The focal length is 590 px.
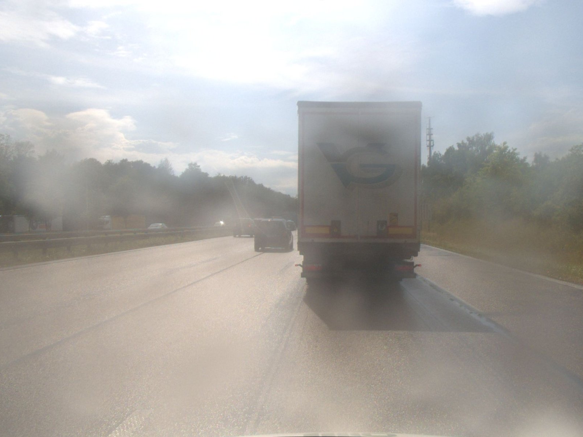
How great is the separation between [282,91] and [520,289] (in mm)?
6719

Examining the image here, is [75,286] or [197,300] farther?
[75,286]

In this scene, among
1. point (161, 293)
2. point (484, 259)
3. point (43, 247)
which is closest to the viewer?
point (161, 293)

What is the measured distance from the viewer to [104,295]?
11602 millimetres

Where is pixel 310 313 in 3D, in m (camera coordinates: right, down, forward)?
(0.32, 1.46, 9.52)

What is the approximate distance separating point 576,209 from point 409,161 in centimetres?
2467

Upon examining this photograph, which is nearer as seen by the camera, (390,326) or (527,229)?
(390,326)

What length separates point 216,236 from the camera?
50044 mm

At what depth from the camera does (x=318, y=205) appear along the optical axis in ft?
39.9

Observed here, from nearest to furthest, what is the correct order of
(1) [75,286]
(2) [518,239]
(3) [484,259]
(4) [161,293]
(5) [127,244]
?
(4) [161,293] → (1) [75,286] → (3) [484,259] → (5) [127,244] → (2) [518,239]

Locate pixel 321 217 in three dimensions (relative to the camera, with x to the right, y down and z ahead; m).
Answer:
(0.62, -0.02, 12.12)

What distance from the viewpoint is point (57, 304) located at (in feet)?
34.1

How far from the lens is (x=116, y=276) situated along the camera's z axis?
619 inches

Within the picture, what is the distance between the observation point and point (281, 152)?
1199cm

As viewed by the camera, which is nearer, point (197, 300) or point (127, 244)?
point (197, 300)

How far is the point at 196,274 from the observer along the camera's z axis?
16.7m

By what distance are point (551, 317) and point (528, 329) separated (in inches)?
48.9

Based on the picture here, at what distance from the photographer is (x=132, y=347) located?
23.6 ft

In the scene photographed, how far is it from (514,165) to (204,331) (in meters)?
57.1

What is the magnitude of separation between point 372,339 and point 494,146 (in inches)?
2221

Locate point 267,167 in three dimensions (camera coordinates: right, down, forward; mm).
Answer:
(-474, -981, 11875)

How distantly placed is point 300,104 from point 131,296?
4.90 m

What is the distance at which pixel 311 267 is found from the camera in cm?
1224
